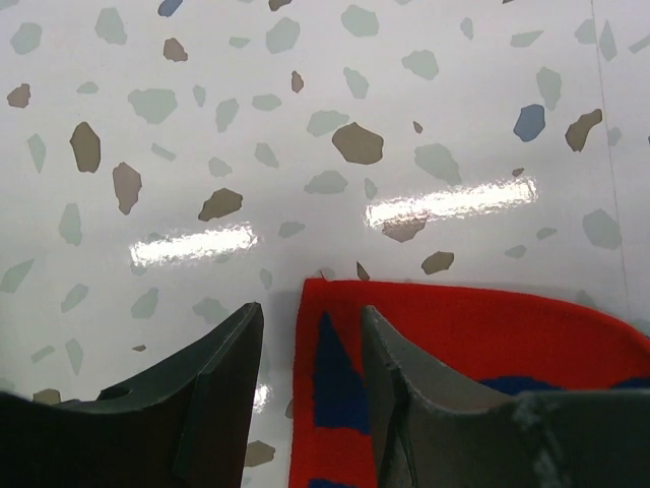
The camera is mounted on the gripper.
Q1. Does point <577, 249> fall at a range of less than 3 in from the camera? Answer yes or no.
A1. no

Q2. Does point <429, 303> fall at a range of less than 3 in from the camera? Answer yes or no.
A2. no

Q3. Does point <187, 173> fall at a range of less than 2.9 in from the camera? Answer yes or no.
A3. no

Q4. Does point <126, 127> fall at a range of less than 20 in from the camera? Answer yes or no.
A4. yes

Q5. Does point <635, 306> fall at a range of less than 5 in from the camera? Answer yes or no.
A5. no

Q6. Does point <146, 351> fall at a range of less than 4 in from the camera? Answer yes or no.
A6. no

